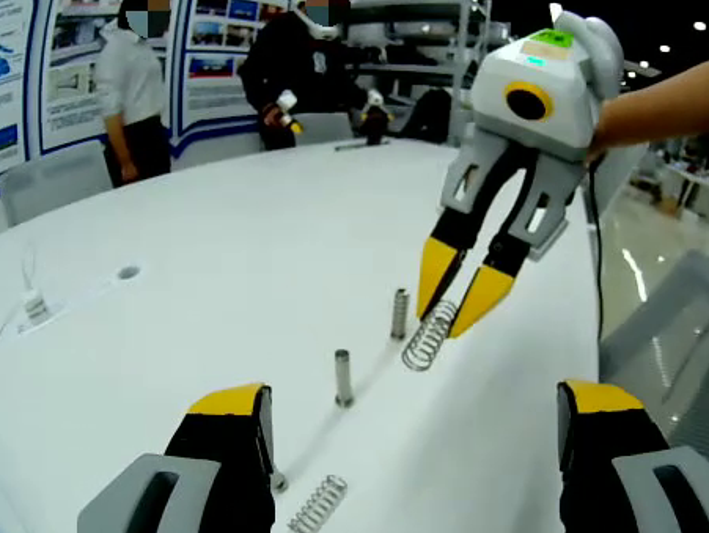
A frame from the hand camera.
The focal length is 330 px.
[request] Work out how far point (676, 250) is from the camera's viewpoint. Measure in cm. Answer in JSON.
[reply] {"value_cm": 206.5}
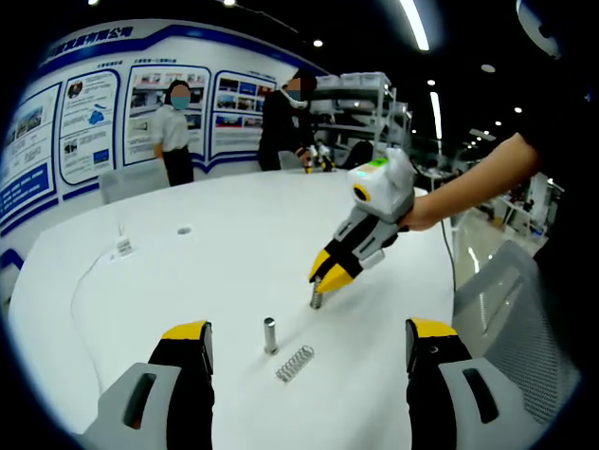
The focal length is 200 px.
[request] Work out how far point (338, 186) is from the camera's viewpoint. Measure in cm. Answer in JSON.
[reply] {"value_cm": 107.0}
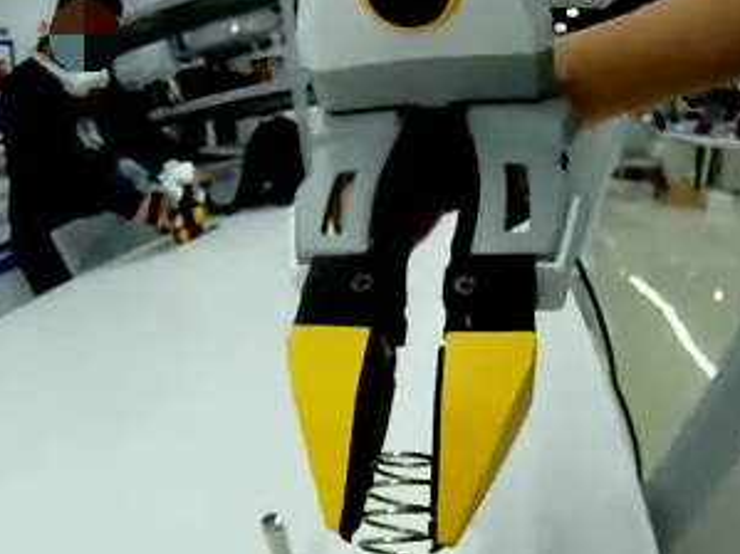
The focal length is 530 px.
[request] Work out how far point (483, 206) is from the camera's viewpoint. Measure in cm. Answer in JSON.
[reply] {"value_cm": 13.5}
